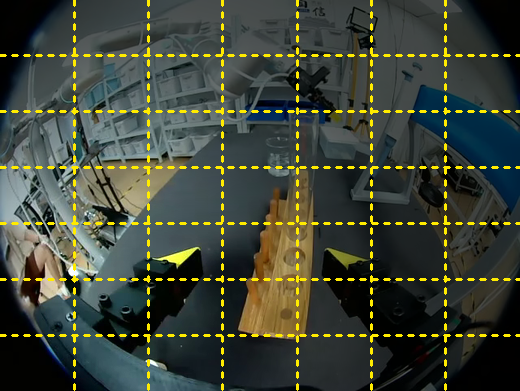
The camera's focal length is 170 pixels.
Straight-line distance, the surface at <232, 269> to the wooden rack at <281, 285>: 0.12 meters.
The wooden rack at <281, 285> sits 0.13 meters from the camera.
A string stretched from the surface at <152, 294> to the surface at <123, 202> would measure 2.26 meters.
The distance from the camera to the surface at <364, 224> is 0.28 meters.
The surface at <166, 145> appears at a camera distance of 2.14 meters.
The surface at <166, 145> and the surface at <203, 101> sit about 0.82 meters from each other.
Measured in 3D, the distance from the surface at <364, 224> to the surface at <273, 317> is 0.26 meters.
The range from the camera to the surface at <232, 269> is 0.23 meters.
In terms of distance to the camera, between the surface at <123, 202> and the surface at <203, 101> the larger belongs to the surface at <203, 101>.
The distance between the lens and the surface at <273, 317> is 0.11 meters.
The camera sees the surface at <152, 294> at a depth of 0.05 meters.
